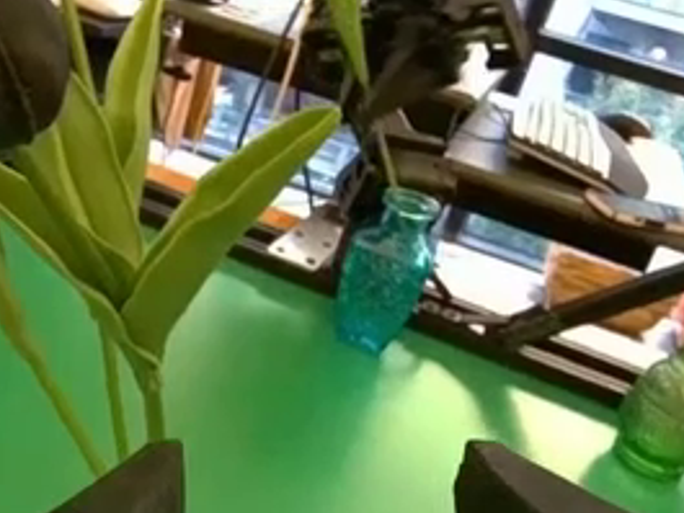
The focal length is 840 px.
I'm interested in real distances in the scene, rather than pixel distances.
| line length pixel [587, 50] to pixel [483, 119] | 2.38 m |
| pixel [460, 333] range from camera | 0.77 m |
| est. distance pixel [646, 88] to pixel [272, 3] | 2.61 m |
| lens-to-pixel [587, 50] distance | 3.50 m |
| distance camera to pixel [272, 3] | 1.26 m |
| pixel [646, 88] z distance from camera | 3.52 m |
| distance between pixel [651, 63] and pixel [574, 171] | 2.55 m |
